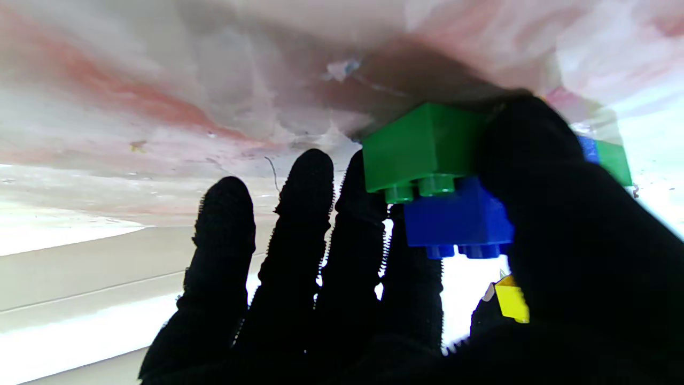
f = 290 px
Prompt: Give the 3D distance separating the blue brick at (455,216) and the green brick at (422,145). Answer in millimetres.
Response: 23

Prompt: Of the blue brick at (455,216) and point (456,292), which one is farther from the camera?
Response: point (456,292)

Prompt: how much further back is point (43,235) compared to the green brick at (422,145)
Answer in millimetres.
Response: 209

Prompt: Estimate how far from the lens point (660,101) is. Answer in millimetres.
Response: 88

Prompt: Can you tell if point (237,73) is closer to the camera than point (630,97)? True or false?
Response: true

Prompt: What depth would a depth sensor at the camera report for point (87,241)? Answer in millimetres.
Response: 338

